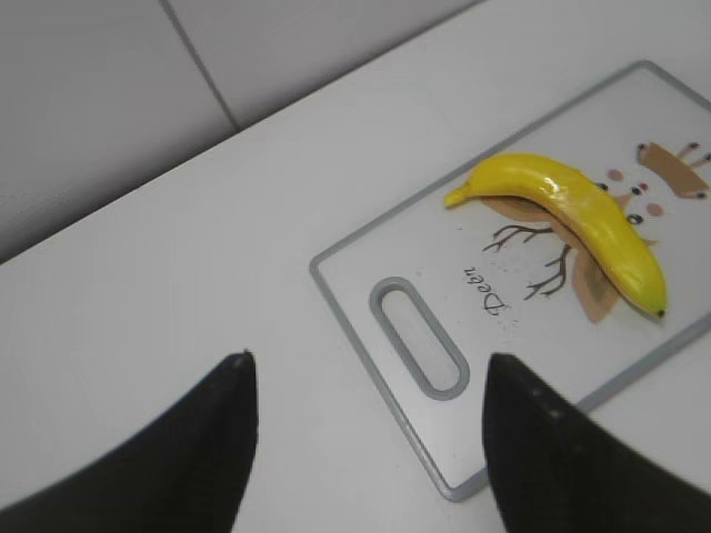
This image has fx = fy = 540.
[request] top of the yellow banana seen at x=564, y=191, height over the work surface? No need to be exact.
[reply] Approximately 4 centimetres
